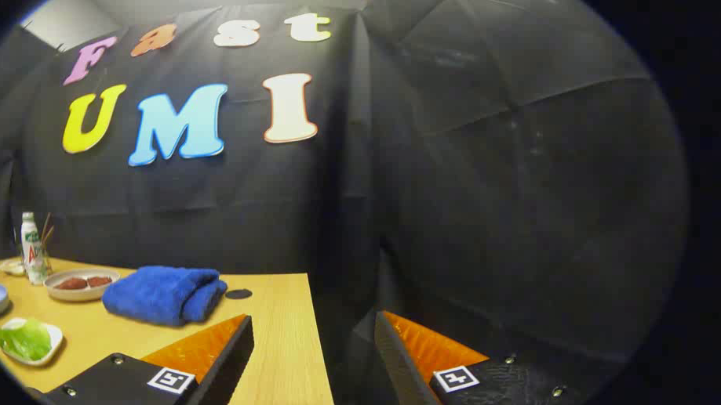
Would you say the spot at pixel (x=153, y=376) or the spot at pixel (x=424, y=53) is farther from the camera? The spot at pixel (x=424, y=53).
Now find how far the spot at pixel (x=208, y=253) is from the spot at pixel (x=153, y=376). 66.7 centimetres.
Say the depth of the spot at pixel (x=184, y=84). 58.2 centimetres.
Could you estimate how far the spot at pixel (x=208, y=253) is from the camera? 59.9 centimetres.
